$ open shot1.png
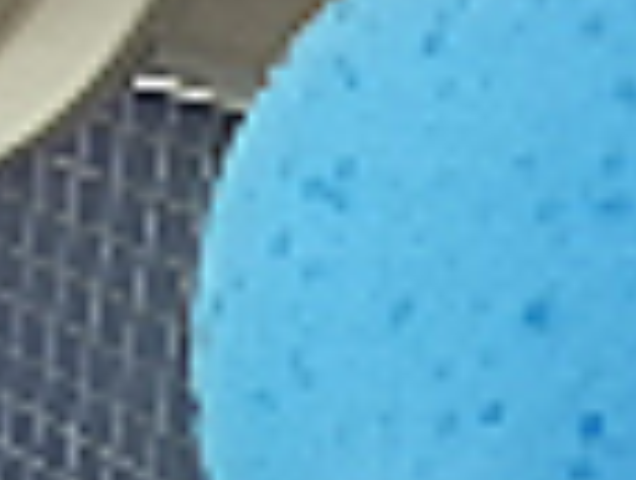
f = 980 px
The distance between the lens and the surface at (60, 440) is 1.02 m.
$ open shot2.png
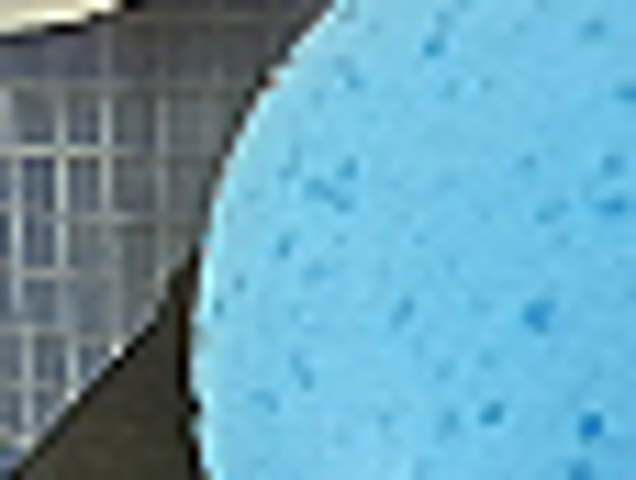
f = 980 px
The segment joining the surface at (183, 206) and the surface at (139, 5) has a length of 0.16 m.
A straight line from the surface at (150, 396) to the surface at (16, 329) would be 0.42 m long.
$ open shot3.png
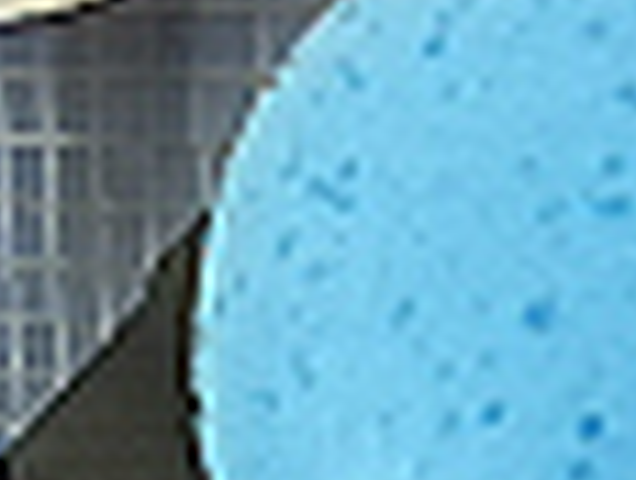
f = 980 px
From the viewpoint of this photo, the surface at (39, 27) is 0.85 m away.
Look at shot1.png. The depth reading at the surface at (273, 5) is 0.62 m.
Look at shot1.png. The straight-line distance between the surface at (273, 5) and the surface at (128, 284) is 0.42 m.
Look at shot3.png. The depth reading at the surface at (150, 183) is 0.81 m.
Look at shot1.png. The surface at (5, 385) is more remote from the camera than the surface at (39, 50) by 0.68 m.
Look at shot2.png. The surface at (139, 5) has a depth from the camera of 0.80 m.
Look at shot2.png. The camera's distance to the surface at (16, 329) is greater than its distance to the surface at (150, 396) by 0.38 m.
